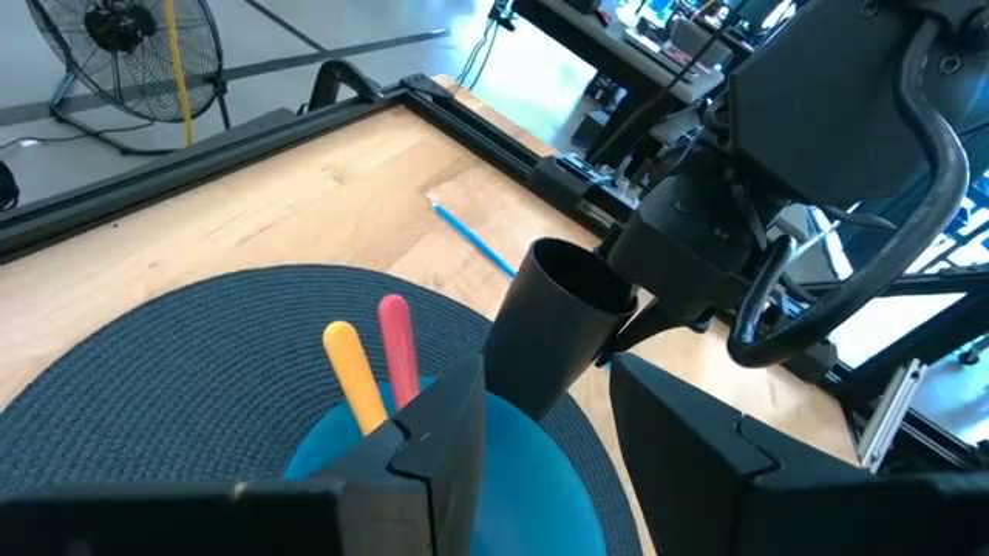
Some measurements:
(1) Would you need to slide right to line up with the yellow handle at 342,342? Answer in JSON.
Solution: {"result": false}
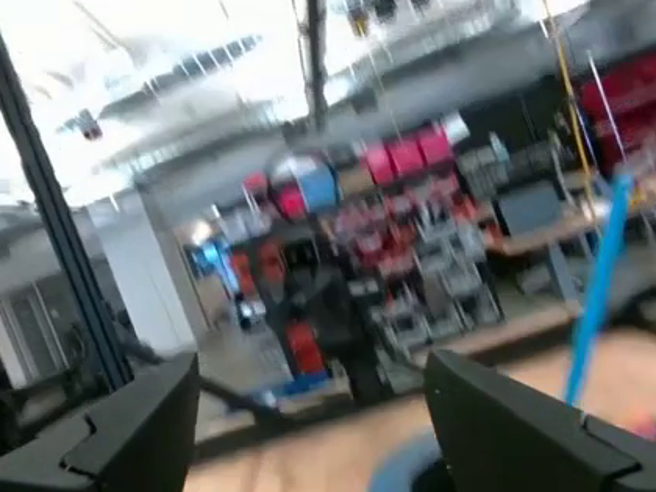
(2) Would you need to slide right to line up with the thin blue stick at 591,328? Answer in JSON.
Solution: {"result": true}
